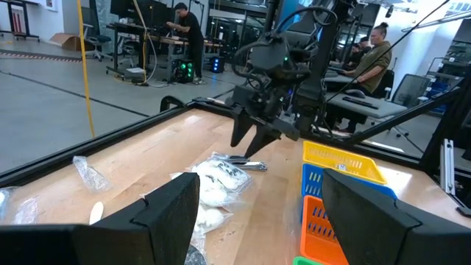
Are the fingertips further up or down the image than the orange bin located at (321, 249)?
Up

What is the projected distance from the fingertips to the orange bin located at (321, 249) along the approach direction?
Approx. 6.2 in

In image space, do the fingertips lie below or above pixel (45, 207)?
Above

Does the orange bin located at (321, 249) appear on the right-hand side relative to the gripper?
Yes

